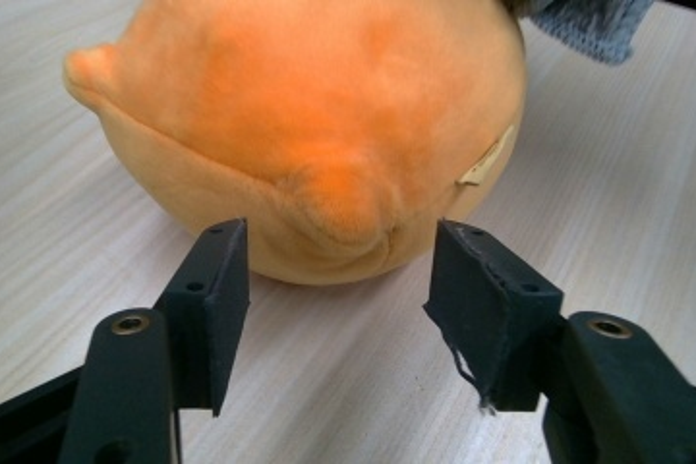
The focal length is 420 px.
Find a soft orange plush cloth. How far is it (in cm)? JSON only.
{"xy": [300, 115], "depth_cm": 11.3}
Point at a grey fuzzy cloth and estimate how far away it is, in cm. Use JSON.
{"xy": [594, 24], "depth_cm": 12.2}
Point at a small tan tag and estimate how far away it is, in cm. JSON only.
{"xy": [474, 176], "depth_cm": 12.1}
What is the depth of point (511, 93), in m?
0.130
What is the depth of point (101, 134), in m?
0.209
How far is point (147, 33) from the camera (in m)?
0.124
